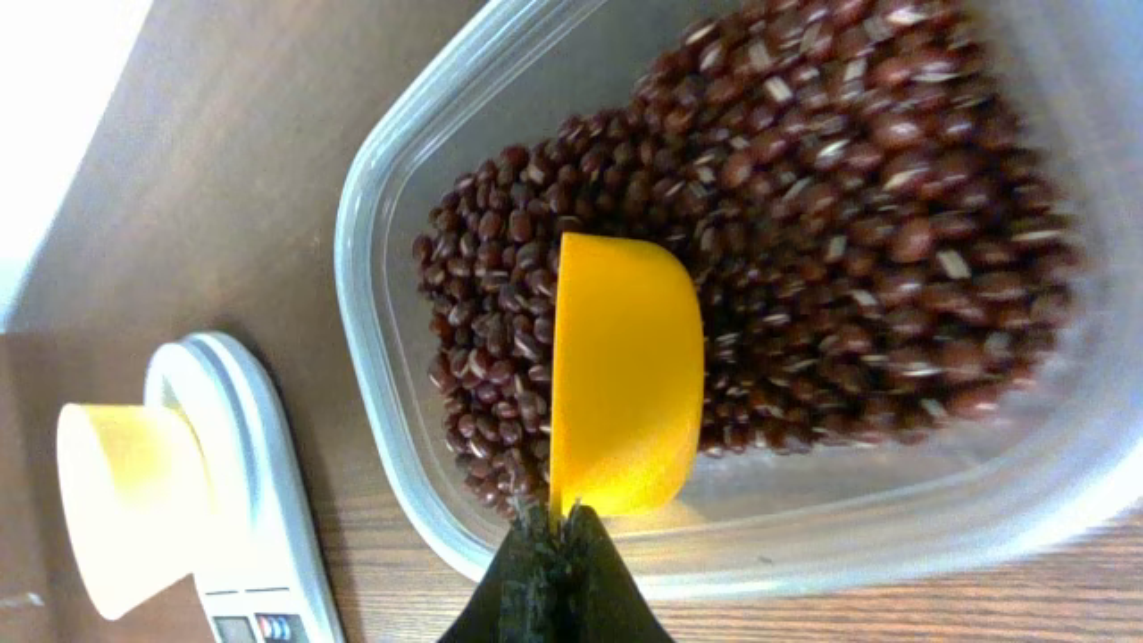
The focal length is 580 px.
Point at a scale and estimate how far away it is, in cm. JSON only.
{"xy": [259, 581], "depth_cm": 33.4}
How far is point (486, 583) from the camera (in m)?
0.067
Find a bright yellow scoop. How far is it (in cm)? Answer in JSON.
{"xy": [629, 322], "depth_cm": 11.0}
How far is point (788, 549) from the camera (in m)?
0.094
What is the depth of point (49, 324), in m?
0.726
